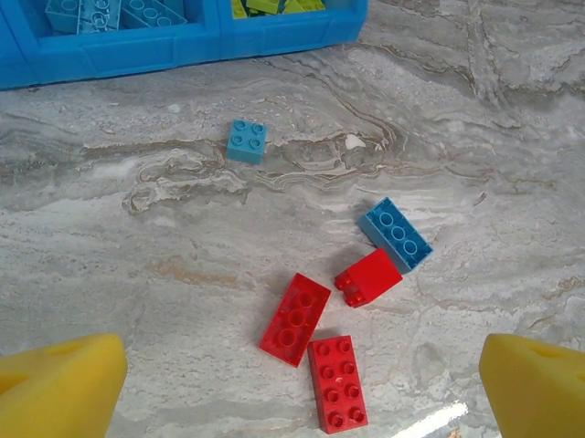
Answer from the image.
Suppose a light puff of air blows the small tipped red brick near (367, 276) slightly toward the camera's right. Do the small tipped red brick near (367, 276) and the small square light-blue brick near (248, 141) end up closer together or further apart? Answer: further apart
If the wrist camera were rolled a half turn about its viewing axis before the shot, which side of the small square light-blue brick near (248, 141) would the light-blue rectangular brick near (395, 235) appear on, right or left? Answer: left
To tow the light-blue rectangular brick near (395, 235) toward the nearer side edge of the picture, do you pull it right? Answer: yes
